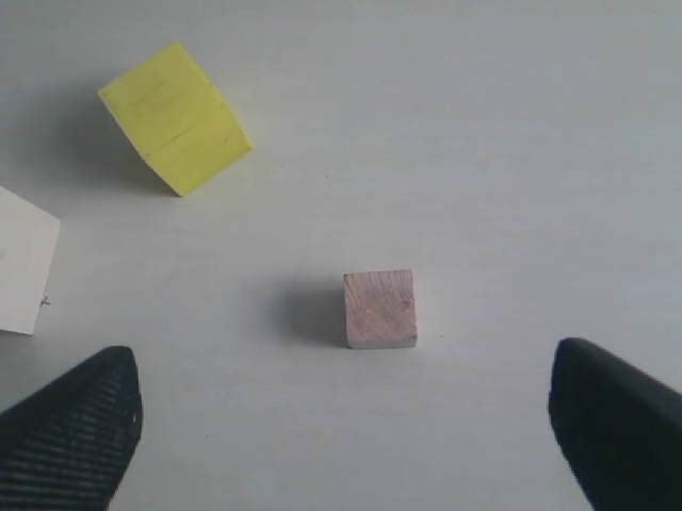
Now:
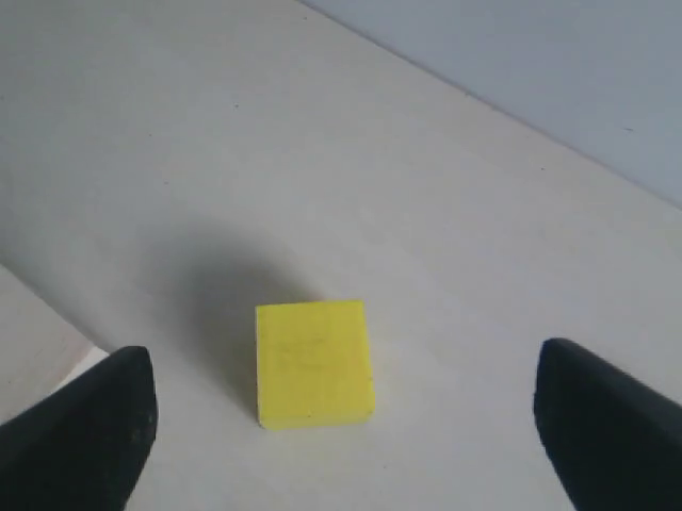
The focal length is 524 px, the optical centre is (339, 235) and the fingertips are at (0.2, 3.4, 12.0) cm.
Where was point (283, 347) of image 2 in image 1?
[133, 105]
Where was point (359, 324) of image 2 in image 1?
[184, 55]
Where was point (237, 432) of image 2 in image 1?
[160, 211]
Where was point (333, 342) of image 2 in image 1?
[170, 80]
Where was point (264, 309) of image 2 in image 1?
[106, 88]
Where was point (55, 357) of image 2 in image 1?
out of view
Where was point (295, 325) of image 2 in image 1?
[135, 85]
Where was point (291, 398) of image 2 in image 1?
[159, 132]
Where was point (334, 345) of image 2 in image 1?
[173, 81]
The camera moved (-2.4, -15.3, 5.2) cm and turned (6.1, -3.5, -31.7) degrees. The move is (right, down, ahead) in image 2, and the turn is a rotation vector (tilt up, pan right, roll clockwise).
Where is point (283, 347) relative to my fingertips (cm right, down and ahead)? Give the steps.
In image 1: (133, 105)
Lens distortion: small
Without the rotation = (133, 105) rotated by (-6.1, 3.5, 31.7) degrees = (252, 86)
Shift in y = 86 - 347 = -261 px
Pixels from centre = 86 - 235 = -149 px
Depth = (focal length * move down - pixels from centre * move ahead) / shift = (524 * (-15.3) - (-149) * 5.2) / (-261) = (-8017.2 - (-774.8)) / (-261) = -7242.4 / (-261) = 27.7 cm
Right of the camera = (x - centre x) * depth / focal length = (283 - 339) * 27.7 / 524 = -3.0 cm
Down from the camera = (y - centre y) * depth / focal length = (347 - 235) * 27.7 / 524 = 5.9 cm
From the fingertips = (right, down, depth) - fingertips = (-3.0, 5.9, 27.7) - (0.2, 3.4, 12.0) = (-3.2, 2.5, 15.7) cm
Between the fingers? no
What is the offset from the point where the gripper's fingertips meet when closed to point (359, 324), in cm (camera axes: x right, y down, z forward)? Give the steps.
In image 1: (184, 55)
Lens distortion: small
Without the rotation = (184, 55) rotated by (-6.1, 3.5, 31.7) degrees = (319, 71)
Shift in y = 71 - 324 = -253 px
Pixels from centre = 71 - 235 = -164 px
Depth = (focal length * move down - pixels from centre * move ahead) / shift = (524 * (-15.3) - (-164) * 5.2) / (-253) = (-8017.2 - (-852.8)) / (-253) = -7164.4 / (-253) = 28.3 cm
Right of the camera = (x - centre x) * depth / focal length = (359 - 339) * 28.3 / 524 = 1.1 cm
Down from the camera = (y - centre y) * depth / focal length = (324 - 235) * 28.3 / 524 = 4.8 cm
From the fingertips = (right, down, depth) - fingertips = (1.1, 4.8, 28.3) - (0.2, 3.4, 12.0) = (0.9, 1.4, 16.3) cm
Between the fingers? no
